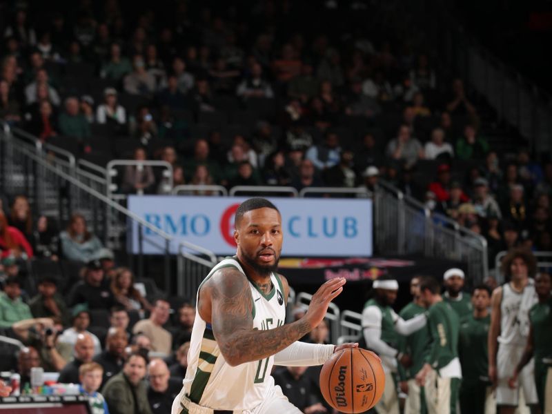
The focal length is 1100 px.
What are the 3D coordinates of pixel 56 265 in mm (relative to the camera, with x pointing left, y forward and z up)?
(2867, 14336, -761)

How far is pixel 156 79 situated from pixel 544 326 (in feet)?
36.3

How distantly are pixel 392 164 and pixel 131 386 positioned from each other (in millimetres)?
9768

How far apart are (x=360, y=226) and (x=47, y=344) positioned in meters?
6.80

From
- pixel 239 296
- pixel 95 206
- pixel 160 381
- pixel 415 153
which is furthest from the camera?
pixel 415 153

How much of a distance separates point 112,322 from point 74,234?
2854 millimetres

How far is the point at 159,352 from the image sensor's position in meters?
12.4

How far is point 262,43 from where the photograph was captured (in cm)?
2236

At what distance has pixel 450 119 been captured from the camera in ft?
69.8

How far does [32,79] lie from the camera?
1838cm

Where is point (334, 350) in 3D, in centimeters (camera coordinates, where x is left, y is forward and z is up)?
(-32, 600, -78)

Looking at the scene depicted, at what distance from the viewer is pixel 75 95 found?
1844 cm

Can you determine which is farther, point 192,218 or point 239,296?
point 192,218

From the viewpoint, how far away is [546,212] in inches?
748

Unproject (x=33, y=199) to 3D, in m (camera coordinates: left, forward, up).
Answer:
(3.58, 16.20, 0.11)

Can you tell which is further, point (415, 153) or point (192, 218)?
point (415, 153)

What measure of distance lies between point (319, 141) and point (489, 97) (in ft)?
18.5

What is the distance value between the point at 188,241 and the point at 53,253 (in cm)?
236

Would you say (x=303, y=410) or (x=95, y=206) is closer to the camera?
(x=303, y=410)

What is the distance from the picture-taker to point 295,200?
16.8 m

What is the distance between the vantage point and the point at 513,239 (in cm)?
1788

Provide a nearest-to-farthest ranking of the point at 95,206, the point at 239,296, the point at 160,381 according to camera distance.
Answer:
the point at 239,296
the point at 160,381
the point at 95,206

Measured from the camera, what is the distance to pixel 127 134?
18.1 metres
